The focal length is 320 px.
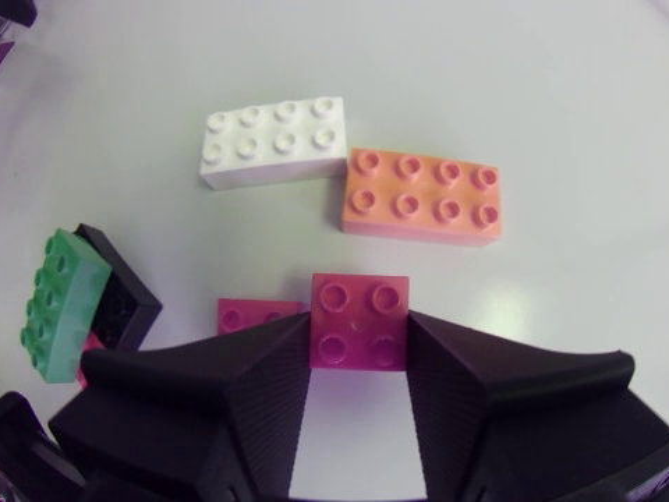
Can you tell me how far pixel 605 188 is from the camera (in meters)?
0.130

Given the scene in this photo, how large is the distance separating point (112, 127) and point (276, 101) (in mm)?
115

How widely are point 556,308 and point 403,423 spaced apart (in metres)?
0.088

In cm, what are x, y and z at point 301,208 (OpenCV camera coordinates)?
(-1.4, -1.8, 13.8)

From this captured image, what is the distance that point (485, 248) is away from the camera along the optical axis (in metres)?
0.130

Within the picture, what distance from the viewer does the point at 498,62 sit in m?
0.150

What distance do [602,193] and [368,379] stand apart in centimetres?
16.2

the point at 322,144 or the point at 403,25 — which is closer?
the point at 322,144

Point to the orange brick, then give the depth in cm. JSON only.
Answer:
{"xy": [420, 197], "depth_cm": 11.6}

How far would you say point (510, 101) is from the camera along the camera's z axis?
0.143m

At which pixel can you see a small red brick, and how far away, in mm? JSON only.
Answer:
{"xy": [358, 320], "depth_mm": 99}

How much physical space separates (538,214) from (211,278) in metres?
0.157

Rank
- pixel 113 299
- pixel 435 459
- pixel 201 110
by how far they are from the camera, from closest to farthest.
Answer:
pixel 435 459 < pixel 113 299 < pixel 201 110

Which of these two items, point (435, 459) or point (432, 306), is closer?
point (435, 459)

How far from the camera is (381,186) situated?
0.118 metres

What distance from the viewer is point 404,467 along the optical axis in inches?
4.45

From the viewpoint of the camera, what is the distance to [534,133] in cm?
13.9

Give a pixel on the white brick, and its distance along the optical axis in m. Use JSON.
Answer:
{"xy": [273, 144], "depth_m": 0.124}

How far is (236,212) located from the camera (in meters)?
0.139

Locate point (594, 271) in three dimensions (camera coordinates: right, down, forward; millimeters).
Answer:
(132, 13, 123)
